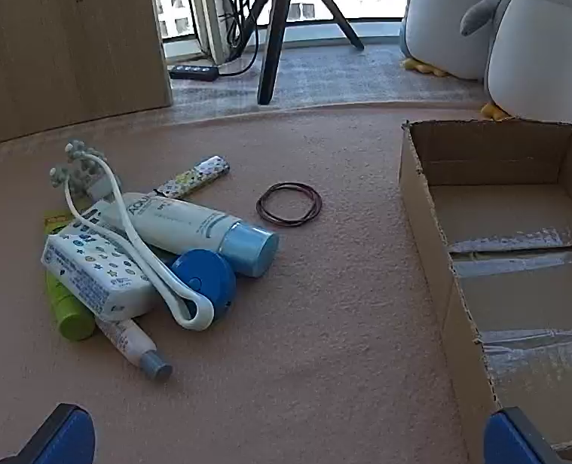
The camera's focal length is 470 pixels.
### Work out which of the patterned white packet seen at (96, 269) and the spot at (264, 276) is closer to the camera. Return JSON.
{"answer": "patterned white packet seen at (96, 269)"}

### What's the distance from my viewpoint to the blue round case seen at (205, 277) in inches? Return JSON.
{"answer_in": 11.9}

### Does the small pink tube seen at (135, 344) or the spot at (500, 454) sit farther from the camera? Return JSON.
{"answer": "small pink tube seen at (135, 344)"}

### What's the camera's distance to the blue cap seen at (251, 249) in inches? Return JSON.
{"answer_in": 12.6}

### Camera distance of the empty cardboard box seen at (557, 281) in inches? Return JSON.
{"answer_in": 11.9}

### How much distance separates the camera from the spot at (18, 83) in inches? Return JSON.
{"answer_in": 19.4}

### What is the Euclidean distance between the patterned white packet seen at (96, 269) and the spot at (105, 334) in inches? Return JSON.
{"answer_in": 2.2}

